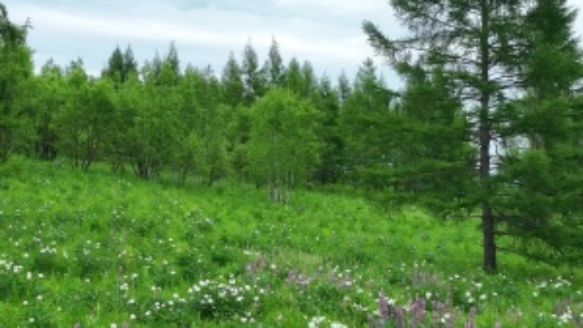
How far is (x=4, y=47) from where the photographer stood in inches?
855

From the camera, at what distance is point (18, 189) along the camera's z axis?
971 inches

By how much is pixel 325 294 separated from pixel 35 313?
5.13 meters

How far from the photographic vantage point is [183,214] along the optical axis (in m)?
22.2

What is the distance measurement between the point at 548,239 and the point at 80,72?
35972 millimetres

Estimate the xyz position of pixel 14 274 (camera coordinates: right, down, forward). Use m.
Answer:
(-4.71, 1.88, 10.05)

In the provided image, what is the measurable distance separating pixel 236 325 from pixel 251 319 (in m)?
0.48

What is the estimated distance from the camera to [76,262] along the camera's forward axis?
1170 centimetres

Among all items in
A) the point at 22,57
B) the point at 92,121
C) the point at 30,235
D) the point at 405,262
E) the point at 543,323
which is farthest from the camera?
the point at 92,121

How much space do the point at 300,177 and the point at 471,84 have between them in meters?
26.9

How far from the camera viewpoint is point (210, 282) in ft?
35.2

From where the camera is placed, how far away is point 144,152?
39.3 m

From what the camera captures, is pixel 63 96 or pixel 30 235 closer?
pixel 30 235

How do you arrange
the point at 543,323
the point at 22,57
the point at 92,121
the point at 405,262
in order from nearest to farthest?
the point at 543,323 → the point at 405,262 → the point at 22,57 → the point at 92,121

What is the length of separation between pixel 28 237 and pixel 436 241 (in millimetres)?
15243

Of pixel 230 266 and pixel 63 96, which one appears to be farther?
pixel 63 96

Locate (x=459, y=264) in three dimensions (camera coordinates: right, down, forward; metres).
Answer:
(4.44, 2.78, 17.43)

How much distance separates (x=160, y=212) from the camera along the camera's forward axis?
855 inches

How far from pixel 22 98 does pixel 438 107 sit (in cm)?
2853

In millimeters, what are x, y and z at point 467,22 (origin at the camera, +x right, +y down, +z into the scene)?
(4450, -3611, 17381)

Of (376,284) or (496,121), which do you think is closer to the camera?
(376,284)

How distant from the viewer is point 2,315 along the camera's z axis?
8.17 metres

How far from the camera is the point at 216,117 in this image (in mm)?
42222
